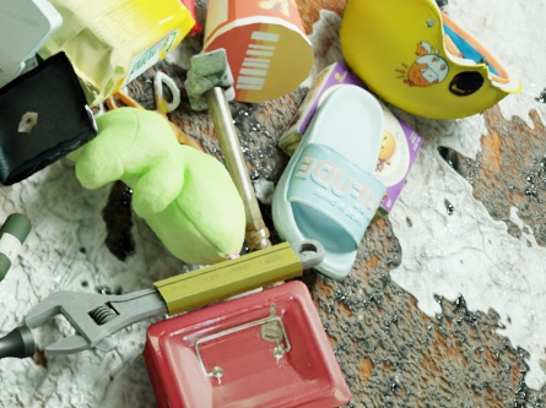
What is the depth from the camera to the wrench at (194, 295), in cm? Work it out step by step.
Opposite edges: (24, 326), (322, 259)
Real span across the line of sight ≈ 27.1 cm
Span in the image = √((322 − 24)² + (326 − 259)²) = 305 px
Focal length ≈ 1130 px
Depth = focal length × real span ÷ span in the image = 1130 × 27.1 ÷ 305 = 100.4 cm
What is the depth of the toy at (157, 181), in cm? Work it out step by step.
Opposite edges: (97, 133), (243, 244)
Real span across the line of sight ≈ 17.7 cm
Span in the image = √((243 − 97)² + (244 − 133)²) = 183 px
Depth = focal length × real span ÷ span in the image = 1130 × 17.7 ÷ 183 = 109.3 cm
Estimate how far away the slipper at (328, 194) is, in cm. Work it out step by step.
Opposite edges: (361, 87), (293, 242)
Real span across the line of sight ≈ 18.1 cm
Span in the image = √((361 − 293)² + (242 − 87)²) = 169 px
Depth = focal length × real span ÷ span in the image = 1130 × 18.1 ÷ 169 = 121.0 cm
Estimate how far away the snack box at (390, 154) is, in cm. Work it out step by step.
Opposite edges: (302, 100), (412, 165)
Real span across the line of sight ≈ 14.9 cm
Span in the image = √((412 − 302)² + (165 − 100)²) = 128 px
Depth = focal length × real span ÷ span in the image = 1130 × 14.9 ÷ 128 = 131.5 cm
